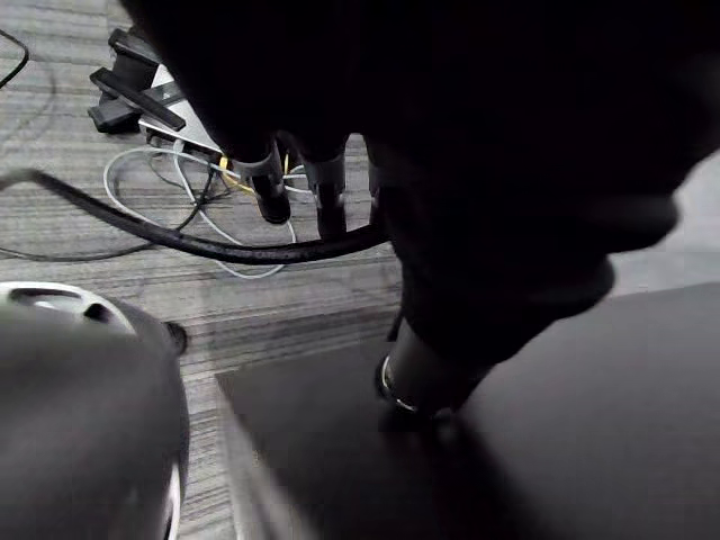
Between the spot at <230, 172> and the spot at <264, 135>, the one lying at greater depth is the spot at <230, 172>.
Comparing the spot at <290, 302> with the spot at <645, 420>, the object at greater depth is the spot at <290, 302>.
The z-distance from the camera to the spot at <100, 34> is 0.56 metres.
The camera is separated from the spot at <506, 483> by 0.09 metres.
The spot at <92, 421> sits 0.10 metres from the camera.
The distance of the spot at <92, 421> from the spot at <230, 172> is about 0.58 metres.
